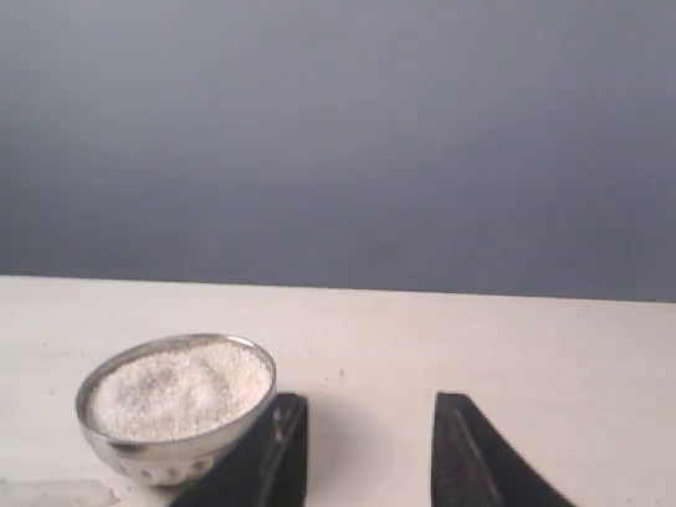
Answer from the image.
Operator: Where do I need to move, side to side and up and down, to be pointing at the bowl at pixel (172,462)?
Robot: Adjust 5.0 inches to the left and 7.2 inches down.
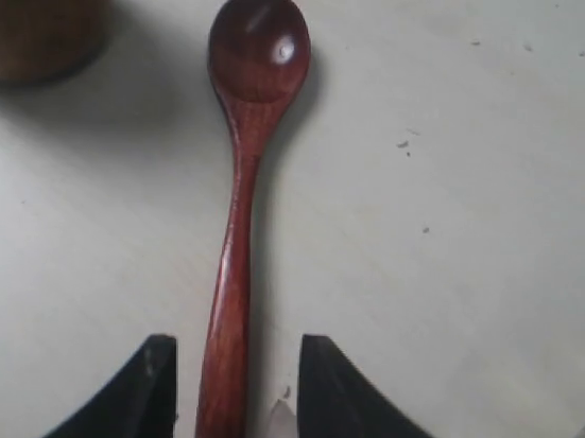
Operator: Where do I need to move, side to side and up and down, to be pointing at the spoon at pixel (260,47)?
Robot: Adjust 0.3 inches to the right and 2.7 inches up.
